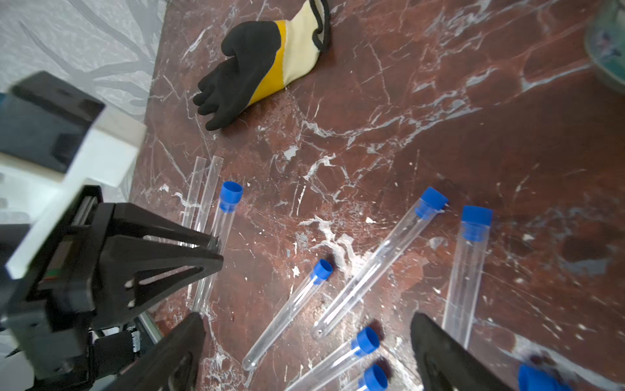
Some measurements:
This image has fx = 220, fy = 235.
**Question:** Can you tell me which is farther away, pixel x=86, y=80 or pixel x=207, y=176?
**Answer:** pixel x=86, y=80

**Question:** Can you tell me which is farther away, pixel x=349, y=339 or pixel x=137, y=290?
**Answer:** pixel x=349, y=339

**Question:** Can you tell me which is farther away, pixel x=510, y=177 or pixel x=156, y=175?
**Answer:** pixel x=156, y=175

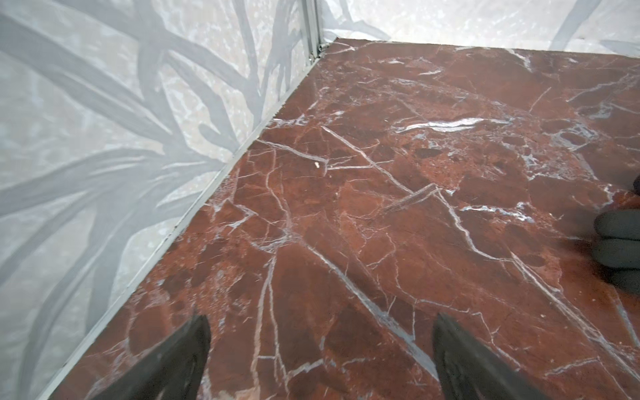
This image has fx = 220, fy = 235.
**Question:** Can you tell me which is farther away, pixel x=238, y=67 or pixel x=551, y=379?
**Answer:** pixel x=238, y=67

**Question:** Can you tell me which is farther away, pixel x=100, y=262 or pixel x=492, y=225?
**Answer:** pixel x=100, y=262

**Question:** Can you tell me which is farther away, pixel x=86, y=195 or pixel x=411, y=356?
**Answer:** pixel x=86, y=195

